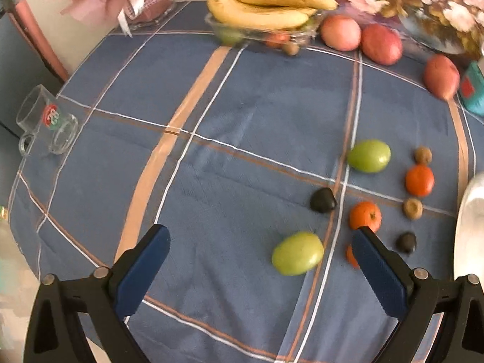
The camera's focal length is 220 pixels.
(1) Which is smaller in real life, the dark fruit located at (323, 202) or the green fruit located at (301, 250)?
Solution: The dark fruit.
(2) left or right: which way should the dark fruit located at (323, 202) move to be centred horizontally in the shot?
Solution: Left.
